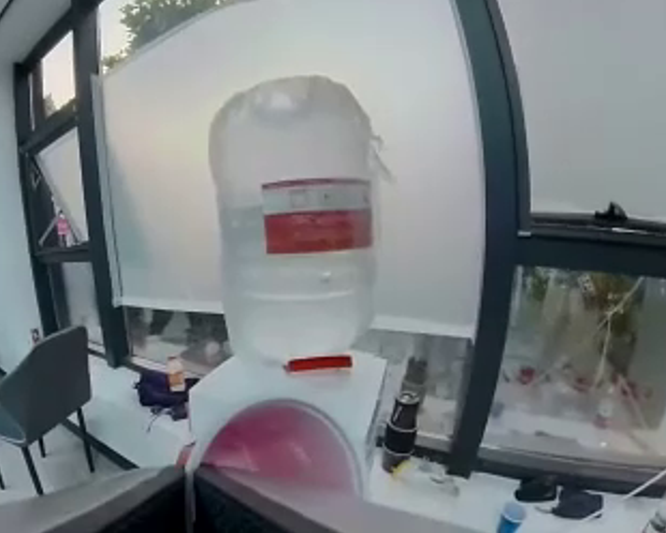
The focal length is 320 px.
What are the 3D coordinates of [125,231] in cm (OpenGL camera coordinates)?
(-99.2, 20.4, -138.0)

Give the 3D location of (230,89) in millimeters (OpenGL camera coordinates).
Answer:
(-327, 666, -1114)

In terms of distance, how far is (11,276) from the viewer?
1.462 metres

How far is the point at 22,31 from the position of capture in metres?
1.200

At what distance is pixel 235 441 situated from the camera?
10.9cm

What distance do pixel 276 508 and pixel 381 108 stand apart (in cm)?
106.7

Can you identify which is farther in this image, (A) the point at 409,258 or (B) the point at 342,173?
(A) the point at 409,258

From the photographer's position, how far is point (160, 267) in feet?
4.399

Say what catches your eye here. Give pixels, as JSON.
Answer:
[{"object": "large clear bottle", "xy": [299, 218]}]

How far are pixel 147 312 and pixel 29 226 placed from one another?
49.17 inches

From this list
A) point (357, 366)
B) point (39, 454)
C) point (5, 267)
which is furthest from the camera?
point (5, 267)

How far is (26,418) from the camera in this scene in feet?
2.177

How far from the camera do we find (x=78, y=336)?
889 millimetres

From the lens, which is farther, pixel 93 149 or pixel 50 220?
pixel 50 220

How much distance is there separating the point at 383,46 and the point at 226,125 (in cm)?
72.9

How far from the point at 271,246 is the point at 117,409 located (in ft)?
3.949

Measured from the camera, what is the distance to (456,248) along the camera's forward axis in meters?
0.980

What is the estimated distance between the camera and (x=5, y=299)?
4.638ft
